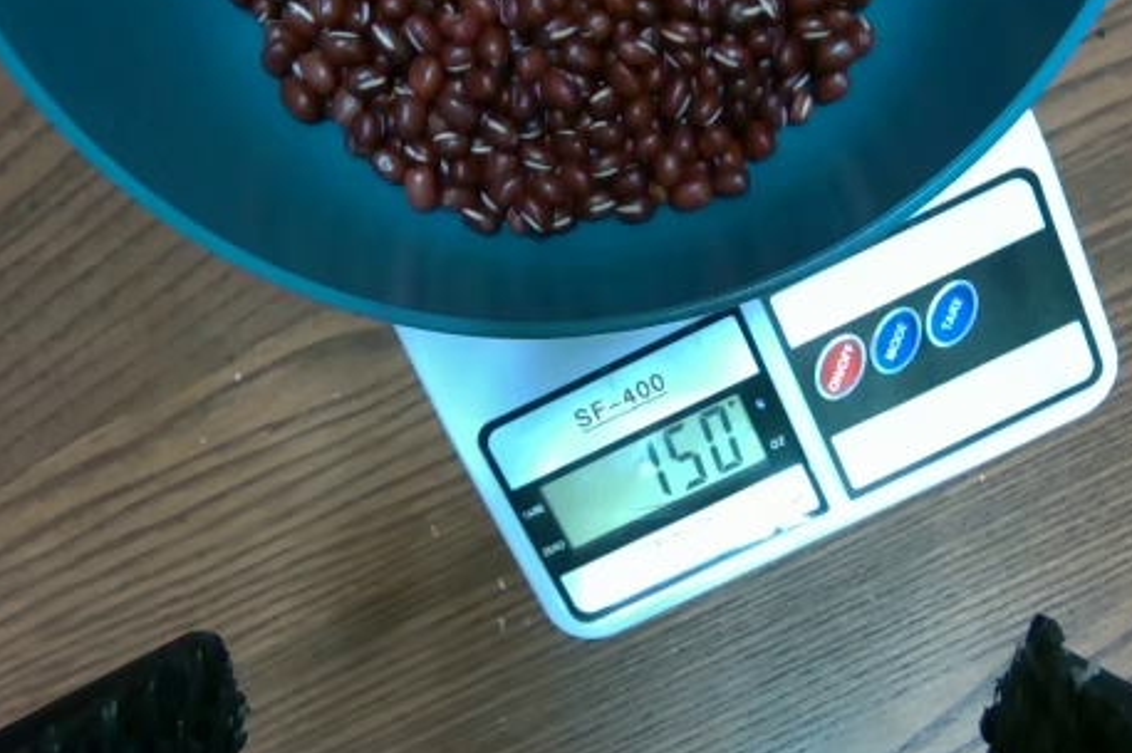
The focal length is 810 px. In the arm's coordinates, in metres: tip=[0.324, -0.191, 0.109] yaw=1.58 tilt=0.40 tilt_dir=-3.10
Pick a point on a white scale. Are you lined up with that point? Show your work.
White scale: pixel (674, 447)
Spot straight below the gripper: (632, 509)
Offset right in the picture ≈ 0.010 m
Offset up in the picture ≈ 0.016 m
Picture right, in the arm's axes = (cos(yaw), sin(yaw)) = (cos(1.58), sin(1.58)) = (-0.009, 1.000)
Picture up, in the arm's axes = (-sin(yaw), cos(yaw)) = (-1.000, -0.009)
Move = offset right × picture right + offset up × picture up = 0.010 × (-0.009, 1.000) + 0.016 × (-1.000, -0.009) = (-0.016, 0.010) m
Goal = tip + move = (0.324, -0.191) + (-0.016, 0.010) = (0.308, -0.181) m
Length of the move = √((-0.016)² + 0.010²) = 0.019 m
Lined up (within 0.02 m)? 0.019 < 0.02, so yes
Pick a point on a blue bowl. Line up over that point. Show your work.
Blue bowl: pixel (125, 43)
Spot straight below the gripper: (632, 509)
Offset right in the picture ≈ -0.081 m
Offset up in the picture ≈ 0.087 m
Picture right, in the arm's axes = (cos(yaw), sin(yaw)) = (cos(1.58), sin(1.58)) = (-0.009, 1.000)
Picture up, in the arm's axes = (-sin(yaw), cos(yaw)) = (-1.000, -0.009)
Move = offset right × picture right + offset up × picture up = -0.081 × (-0.009, 1.000) + 0.087 × (-1.000, -0.009) = (-0.086, -0.082) m
Goal = tip + move = (0.324, -0.191) + (-0.086, -0.082) = (0.238, -0.273) m
Length of the move = √((-0.086)² + (-0.082)²) = 0.119 m
Lined up already (within 0.02 m)? 0.119 ≥ 0.02, so no
